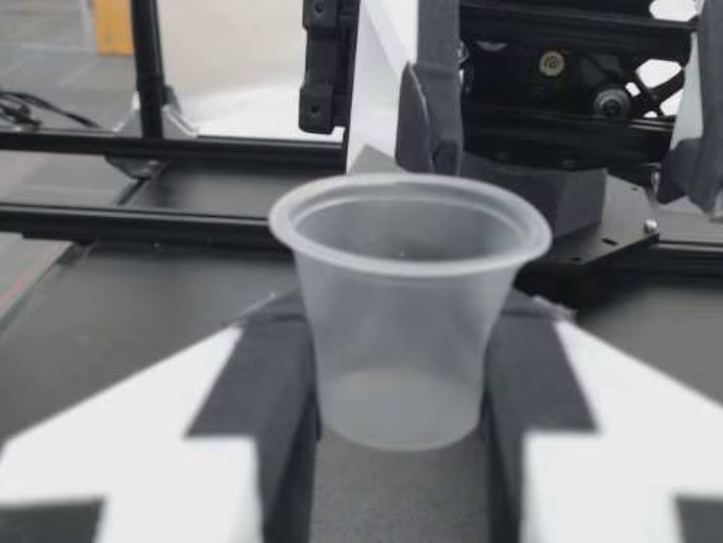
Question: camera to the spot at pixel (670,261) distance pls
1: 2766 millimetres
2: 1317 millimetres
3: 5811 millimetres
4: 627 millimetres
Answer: 4

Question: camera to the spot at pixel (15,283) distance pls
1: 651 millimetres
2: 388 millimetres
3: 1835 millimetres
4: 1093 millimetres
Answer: 1

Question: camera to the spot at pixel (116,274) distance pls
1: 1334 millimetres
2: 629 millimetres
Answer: 2

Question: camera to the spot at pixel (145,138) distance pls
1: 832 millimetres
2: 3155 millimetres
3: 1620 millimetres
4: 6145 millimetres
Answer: 1

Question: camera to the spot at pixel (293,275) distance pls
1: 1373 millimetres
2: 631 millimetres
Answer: 2

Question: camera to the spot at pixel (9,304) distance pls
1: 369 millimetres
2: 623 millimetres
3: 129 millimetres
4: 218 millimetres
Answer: 2

